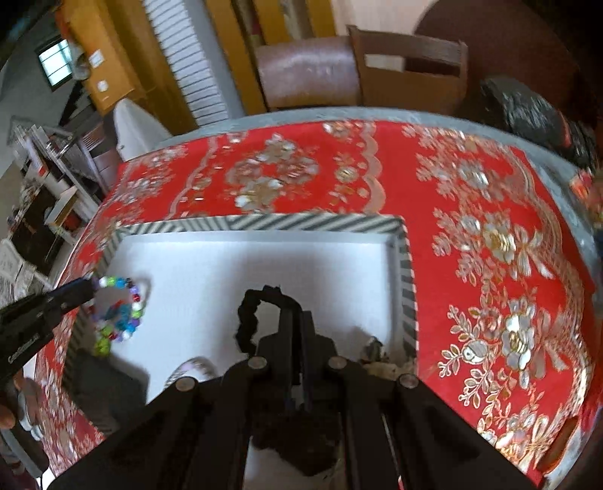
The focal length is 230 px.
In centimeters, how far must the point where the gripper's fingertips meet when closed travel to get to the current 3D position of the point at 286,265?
7.7

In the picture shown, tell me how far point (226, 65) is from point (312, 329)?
116.8 cm

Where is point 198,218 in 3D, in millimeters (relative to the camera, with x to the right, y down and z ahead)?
(-89, -38, 208)

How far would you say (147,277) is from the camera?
0.752ft

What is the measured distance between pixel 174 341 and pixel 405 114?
483 mm

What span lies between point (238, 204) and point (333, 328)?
17.9cm

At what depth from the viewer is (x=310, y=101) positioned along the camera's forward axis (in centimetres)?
69.8

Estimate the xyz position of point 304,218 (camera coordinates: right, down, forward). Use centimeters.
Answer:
(1.1, -3.1, 18.3)

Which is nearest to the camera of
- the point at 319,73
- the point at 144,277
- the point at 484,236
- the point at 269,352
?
the point at 269,352

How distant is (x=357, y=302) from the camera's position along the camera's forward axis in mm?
170

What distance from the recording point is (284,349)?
0.09m

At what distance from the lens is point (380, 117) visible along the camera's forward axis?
0.33 metres

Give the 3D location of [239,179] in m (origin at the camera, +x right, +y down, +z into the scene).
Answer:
(-0.069, -0.104, 0.291)

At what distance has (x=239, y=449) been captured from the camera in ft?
0.14

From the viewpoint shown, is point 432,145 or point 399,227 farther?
point 432,145

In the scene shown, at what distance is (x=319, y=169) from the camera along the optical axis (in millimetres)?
269

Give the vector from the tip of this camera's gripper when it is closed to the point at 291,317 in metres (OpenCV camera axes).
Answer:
(-0.001, -0.008, -0.020)

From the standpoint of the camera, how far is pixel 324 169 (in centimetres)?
26.7

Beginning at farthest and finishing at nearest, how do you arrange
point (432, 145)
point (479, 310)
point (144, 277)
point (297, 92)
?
point (297, 92), point (432, 145), point (144, 277), point (479, 310)

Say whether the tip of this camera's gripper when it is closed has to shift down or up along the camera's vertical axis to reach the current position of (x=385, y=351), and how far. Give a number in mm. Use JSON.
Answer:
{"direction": "down", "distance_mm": 30}

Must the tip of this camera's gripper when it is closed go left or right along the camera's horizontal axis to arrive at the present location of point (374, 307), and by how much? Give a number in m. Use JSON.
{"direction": "right", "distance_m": 0.063}

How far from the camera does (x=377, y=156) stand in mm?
264

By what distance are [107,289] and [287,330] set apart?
10.55 inches

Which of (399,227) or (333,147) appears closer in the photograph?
(399,227)

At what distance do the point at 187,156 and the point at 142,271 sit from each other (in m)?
0.25

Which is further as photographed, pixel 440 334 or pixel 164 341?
pixel 164 341

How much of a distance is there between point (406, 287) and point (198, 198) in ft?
0.90
